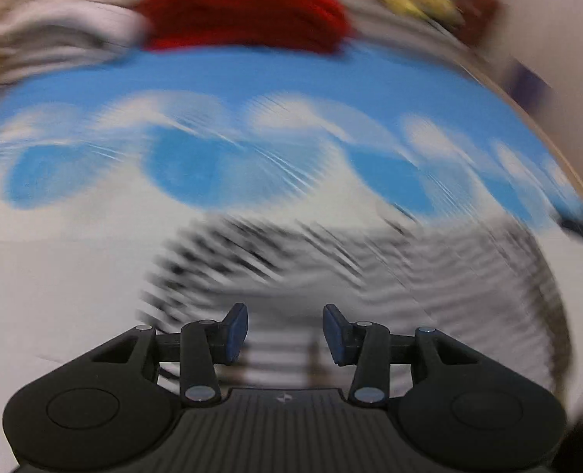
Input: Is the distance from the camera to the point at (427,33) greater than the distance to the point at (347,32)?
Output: Yes
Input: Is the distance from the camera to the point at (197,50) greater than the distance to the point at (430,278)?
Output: Yes
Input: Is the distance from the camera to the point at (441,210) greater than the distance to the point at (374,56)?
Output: No
